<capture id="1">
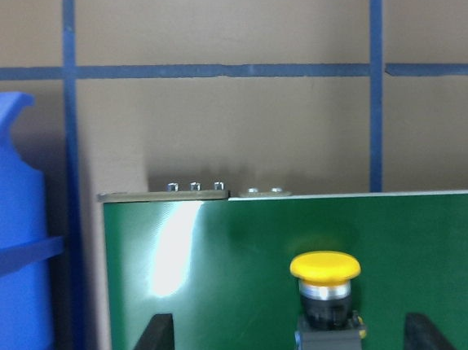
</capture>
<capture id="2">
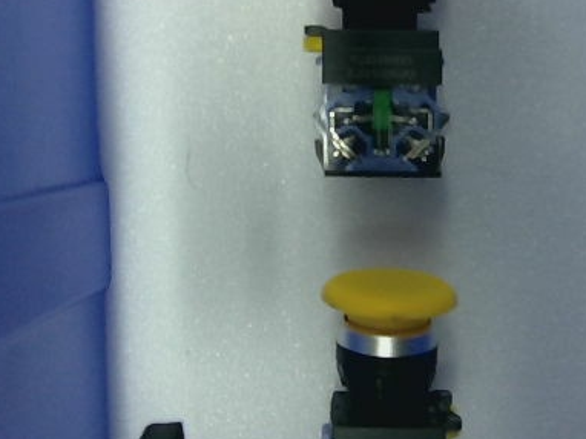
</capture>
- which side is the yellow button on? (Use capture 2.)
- Right.
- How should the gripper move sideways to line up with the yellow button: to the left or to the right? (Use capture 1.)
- Right.
